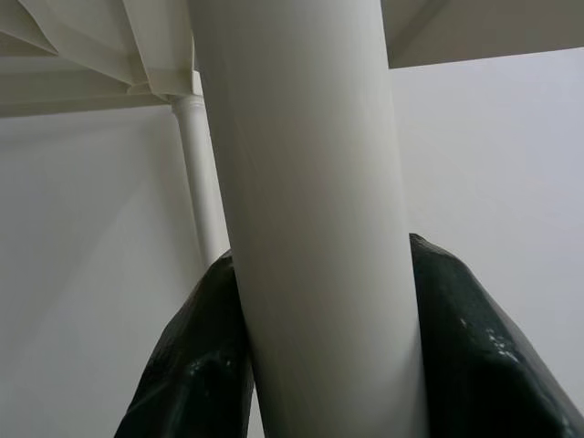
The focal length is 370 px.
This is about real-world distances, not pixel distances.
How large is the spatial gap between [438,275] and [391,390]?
2.2 cm

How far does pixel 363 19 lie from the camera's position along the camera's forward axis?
0.06 metres

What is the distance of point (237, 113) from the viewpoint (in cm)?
6.1

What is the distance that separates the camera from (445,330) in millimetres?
60

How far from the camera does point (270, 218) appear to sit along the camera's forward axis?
0.200 ft

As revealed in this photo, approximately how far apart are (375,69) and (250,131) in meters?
0.02

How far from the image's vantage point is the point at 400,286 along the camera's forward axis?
0.207 feet

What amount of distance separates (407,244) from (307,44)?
38 mm

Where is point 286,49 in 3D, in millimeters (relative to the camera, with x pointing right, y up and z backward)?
(0, 25, -57)

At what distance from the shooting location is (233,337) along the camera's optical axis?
0.06 meters

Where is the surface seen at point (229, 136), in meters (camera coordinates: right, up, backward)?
(-0.010, 0.013, -0.063)

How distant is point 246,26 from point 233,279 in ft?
0.15

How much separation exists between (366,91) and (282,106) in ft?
0.05

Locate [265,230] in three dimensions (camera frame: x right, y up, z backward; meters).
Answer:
(-0.004, -0.003, -0.061)

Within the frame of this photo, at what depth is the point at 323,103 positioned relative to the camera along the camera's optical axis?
5.8 centimetres

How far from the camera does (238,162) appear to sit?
0.06m

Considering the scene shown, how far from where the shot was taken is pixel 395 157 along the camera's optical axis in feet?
0.21
